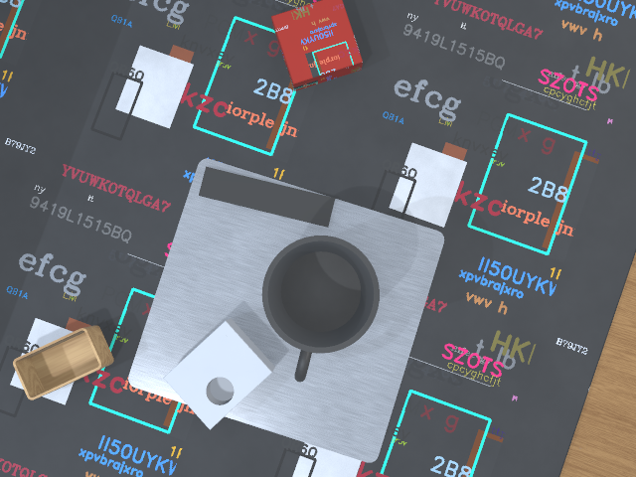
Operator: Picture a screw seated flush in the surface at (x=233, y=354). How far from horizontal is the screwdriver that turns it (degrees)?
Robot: 90°.
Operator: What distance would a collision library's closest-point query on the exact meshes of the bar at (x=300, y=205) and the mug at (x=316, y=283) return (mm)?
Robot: 19 mm.
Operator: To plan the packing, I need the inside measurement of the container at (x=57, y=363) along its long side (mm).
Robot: 69 mm.
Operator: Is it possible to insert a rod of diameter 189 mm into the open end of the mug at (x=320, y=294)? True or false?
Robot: False.
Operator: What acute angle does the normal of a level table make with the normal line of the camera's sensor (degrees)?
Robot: 3°.
